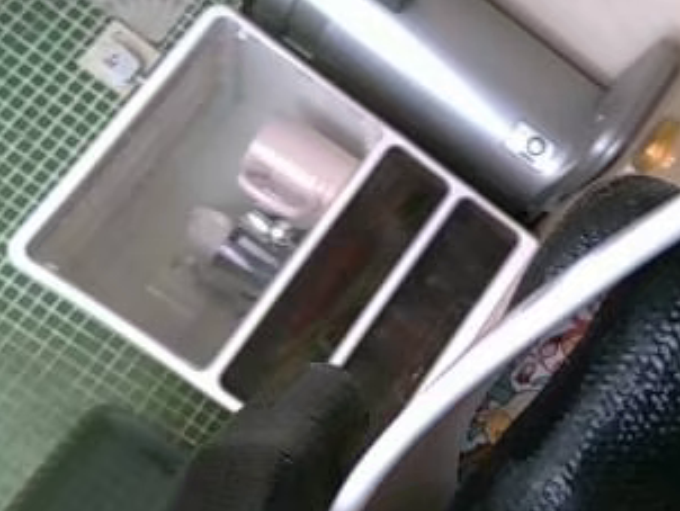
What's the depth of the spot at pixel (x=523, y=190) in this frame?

That's 0.877 meters.

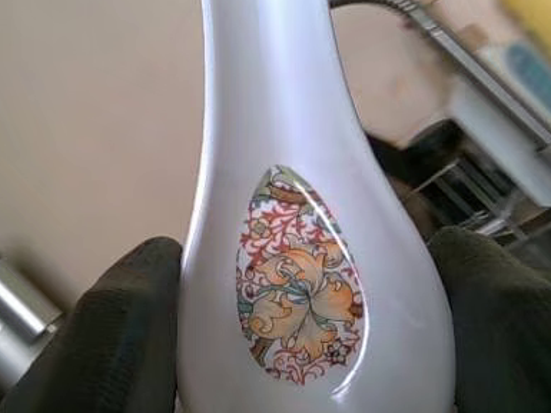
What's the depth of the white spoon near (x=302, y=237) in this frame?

That's 0.090 meters.

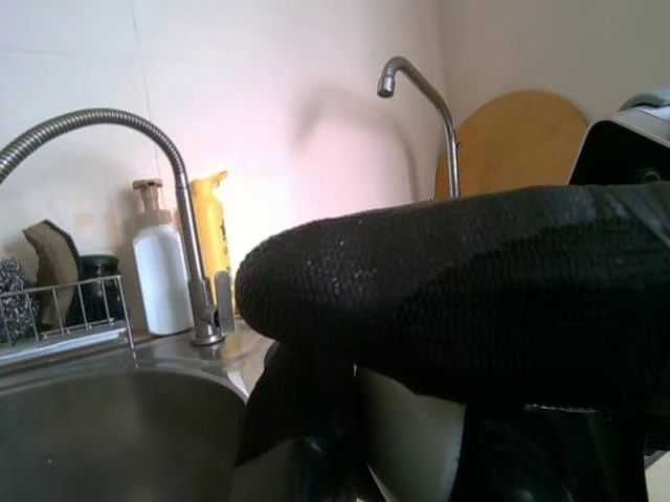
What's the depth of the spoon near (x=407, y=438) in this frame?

That's 0.065 meters.

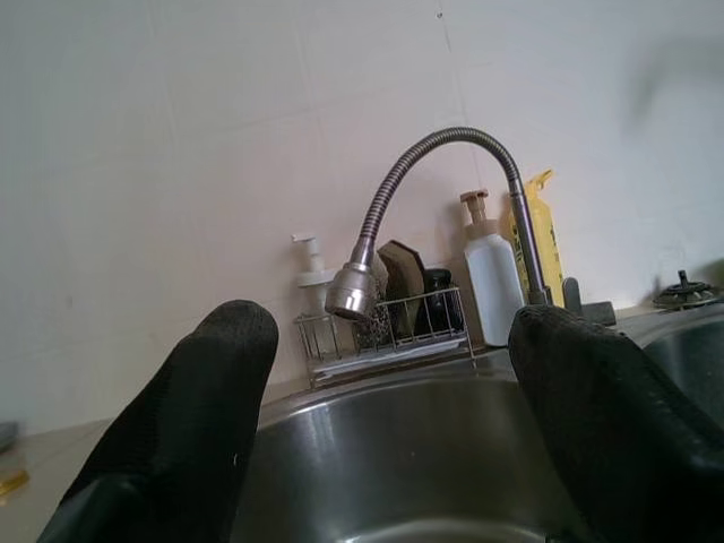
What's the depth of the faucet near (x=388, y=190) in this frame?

That's 0.420 meters.

